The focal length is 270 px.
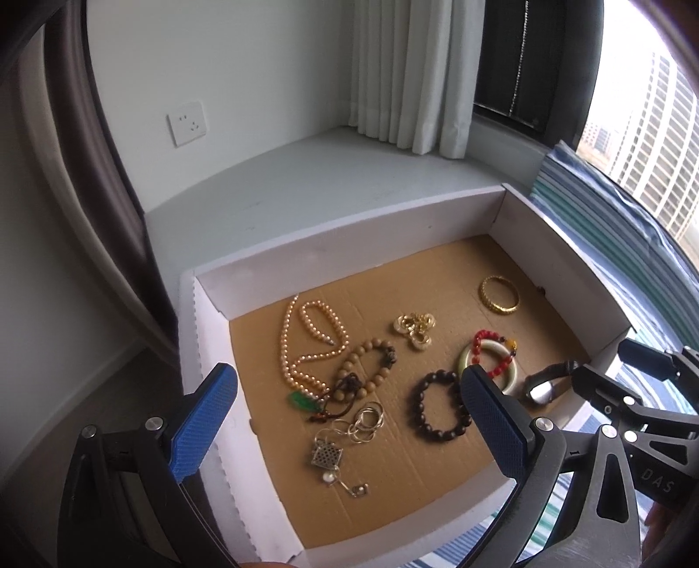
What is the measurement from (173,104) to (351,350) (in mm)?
630

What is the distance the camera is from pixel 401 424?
248mm

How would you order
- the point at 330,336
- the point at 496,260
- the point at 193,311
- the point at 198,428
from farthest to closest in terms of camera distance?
1. the point at 496,260
2. the point at 330,336
3. the point at 193,311
4. the point at 198,428

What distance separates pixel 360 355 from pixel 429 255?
193 mm

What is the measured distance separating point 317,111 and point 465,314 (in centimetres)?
69.9

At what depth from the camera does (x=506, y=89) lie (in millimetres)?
514

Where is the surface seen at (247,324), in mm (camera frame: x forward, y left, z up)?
(323, 125, -45)

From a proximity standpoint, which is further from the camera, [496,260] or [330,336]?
[496,260]

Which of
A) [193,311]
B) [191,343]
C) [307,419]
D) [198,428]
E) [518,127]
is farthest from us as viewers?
[518,127]

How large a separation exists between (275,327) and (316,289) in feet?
0.247

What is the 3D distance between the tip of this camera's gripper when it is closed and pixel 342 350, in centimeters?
17.4

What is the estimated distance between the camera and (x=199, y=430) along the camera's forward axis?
2.86 inches

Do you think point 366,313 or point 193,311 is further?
point 366,313

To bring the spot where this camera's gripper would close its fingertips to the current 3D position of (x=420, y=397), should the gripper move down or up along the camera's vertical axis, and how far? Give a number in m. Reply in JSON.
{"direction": "down", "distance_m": 0.078}

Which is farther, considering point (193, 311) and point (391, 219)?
point (391, 219)

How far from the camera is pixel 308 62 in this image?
532 millimetres

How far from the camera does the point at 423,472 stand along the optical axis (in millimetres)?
214

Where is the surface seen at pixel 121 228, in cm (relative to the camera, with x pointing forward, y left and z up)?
(38.8, 45.0, 12.2)

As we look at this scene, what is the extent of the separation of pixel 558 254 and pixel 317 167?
52.5cm

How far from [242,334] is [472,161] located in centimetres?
70.8

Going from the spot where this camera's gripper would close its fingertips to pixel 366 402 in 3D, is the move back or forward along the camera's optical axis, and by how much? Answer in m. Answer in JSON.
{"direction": "forward", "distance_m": 0.133}

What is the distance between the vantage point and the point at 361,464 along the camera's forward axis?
0.223 metres

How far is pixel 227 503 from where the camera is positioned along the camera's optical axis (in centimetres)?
12.1

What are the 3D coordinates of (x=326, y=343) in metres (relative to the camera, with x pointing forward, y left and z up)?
(0.307, 0.023, -0.063)

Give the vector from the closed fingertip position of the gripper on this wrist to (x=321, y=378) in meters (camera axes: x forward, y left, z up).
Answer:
(0.149, 0.027, -0.062)

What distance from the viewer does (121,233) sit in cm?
39.2

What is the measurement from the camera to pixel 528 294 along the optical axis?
34.6cm
